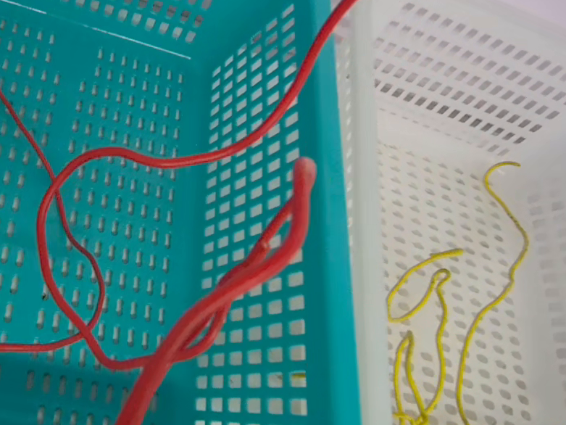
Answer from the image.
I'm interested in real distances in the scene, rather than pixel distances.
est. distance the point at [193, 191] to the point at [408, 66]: 18.9 cm
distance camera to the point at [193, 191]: 32.8 cm
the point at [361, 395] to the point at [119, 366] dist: 12.0 cm
